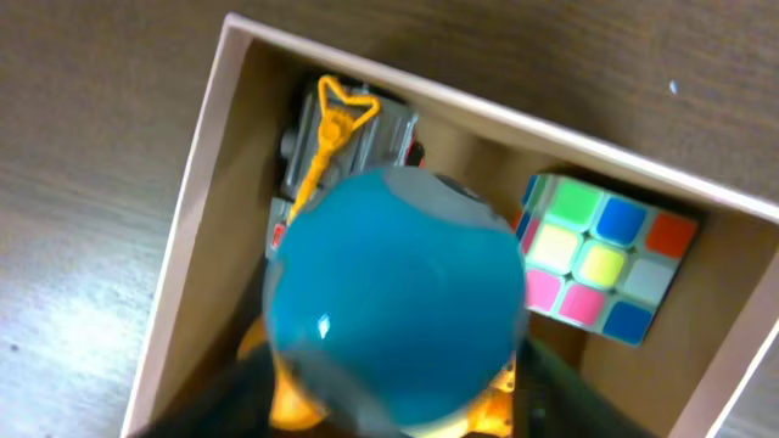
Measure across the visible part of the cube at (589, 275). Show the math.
Physical size ≈ 5.6 cm
Endpoints: (573, 324), (617, 194)
Size in the image = √((617 − 573)² + (324 − 194)²) = 137 px
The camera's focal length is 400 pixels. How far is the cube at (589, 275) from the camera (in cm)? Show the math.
Depth = focal length × physical size ÷ size in the image = 400 × 5.6 ÷ 137 = 16.4 cm
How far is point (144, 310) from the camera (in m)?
0.264
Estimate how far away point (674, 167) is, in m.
0.203
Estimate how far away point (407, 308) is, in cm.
8.2
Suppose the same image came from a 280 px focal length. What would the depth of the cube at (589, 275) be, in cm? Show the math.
Depth = focal length × physical size ÷ size in the image = 280 × 5.6 ÷ 137 = 11.4 cm
